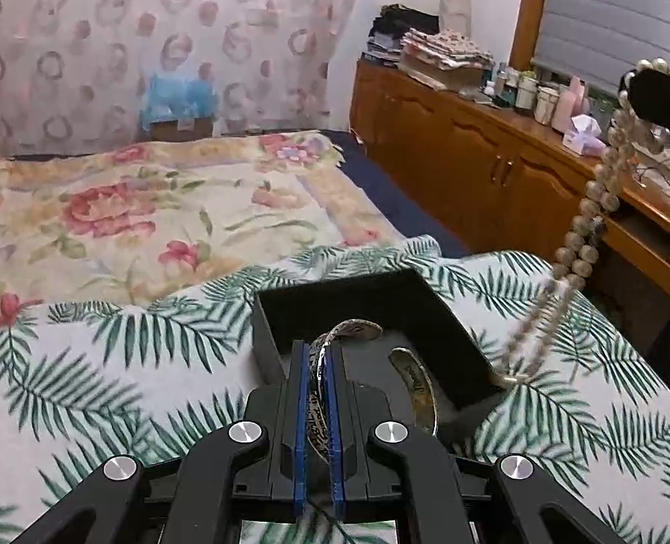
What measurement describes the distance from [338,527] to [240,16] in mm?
2043

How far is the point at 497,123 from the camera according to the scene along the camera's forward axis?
1.361 m

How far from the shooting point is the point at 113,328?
280 millimetres

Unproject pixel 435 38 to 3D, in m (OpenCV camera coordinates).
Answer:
(0.472, -1.053, 1.576)

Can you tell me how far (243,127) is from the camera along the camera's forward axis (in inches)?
77.79

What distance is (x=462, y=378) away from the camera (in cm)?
26.6

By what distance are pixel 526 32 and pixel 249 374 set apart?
198.1 cm

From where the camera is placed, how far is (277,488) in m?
0.069

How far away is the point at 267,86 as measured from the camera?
6.236ft

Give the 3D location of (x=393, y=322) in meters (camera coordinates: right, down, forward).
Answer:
(0.048, 0.041, 0.327)

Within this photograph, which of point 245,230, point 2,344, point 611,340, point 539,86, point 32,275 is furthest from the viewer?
point 539,86

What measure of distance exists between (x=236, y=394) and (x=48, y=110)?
6.330ft

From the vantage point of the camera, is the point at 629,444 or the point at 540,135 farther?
the point at 540,135

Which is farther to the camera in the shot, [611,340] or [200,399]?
[611,340]

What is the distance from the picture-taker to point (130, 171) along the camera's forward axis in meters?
1.076

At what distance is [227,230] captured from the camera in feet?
3.019

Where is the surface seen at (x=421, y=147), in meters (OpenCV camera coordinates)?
(0.403, -0.570, 1.771)

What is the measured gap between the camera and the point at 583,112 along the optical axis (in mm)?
1243

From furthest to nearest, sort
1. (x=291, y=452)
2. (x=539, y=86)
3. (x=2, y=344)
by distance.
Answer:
(x=539, y=86)
(x=2, y=344)
(x=291, y=452)

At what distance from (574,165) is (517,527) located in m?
1.354

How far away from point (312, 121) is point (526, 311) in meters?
1.928

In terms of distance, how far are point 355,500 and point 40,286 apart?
0.822 metres

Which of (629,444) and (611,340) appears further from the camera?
(611,340)
